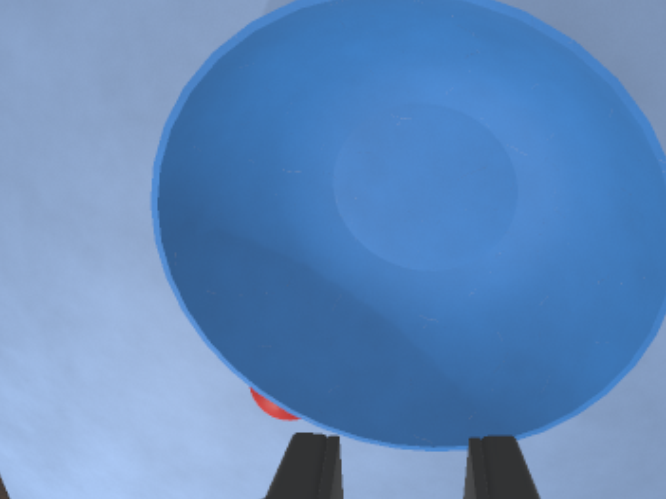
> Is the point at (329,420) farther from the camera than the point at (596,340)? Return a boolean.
true
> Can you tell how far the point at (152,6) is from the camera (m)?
0.254 m
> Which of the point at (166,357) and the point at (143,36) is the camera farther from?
the point at (166,357)
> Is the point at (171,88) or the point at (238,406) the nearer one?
the point at (171,88)
